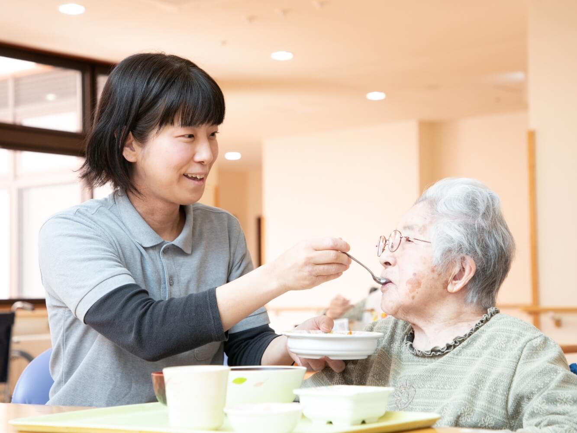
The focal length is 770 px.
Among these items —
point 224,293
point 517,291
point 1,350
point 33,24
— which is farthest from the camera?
point 517,291

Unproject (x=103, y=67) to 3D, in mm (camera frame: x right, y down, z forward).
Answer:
(-1697, -1367, 7065)

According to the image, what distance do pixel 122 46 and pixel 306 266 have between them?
5.56 meters

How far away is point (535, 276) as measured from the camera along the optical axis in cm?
504

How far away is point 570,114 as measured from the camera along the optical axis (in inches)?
196

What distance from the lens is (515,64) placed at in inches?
277

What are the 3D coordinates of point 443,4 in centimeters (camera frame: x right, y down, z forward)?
(110, -150, 540)

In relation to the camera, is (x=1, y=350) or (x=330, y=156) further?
(x=330, y=156)

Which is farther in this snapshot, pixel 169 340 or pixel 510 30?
pixel 510 30

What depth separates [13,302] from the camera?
679 cm

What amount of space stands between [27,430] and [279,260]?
1.58 feet

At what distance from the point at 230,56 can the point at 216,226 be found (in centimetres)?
507

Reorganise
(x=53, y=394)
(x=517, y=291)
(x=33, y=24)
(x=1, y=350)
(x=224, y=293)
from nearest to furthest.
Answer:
1. (x=224, y=293)
2. (x=53, y=394)
3. (x=1, y=350)
4. (x=33, y=24)
5. (x=517, y=291)

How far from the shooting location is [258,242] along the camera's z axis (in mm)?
13389

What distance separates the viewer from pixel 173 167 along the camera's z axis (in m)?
1.59

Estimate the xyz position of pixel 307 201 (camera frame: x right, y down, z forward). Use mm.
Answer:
(256, -194, 10278)

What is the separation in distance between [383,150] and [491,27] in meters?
3.71

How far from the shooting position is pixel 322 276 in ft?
4.29

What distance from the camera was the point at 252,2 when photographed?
5.32 meters

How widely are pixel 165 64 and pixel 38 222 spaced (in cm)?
610

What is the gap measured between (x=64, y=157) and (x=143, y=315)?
20.4 feet

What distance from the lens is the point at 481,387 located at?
1.28 m

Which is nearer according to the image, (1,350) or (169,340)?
(169,340)
